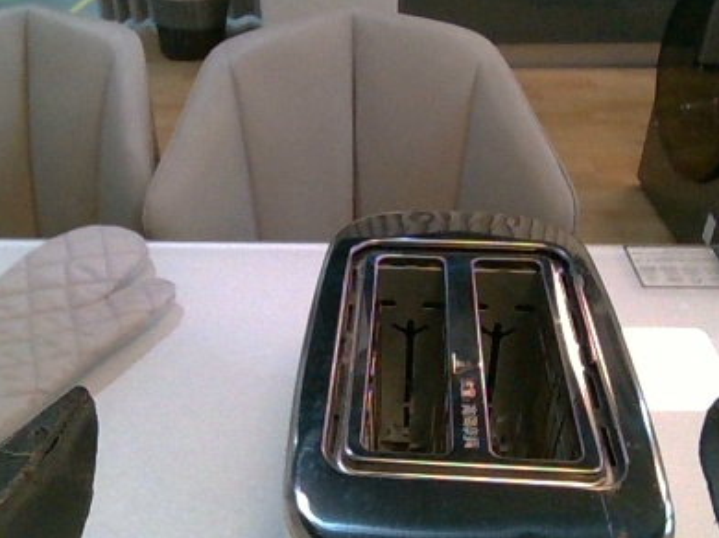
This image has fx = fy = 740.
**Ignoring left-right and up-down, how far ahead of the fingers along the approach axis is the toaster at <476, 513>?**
11.1 centimeters

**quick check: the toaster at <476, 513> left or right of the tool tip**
right

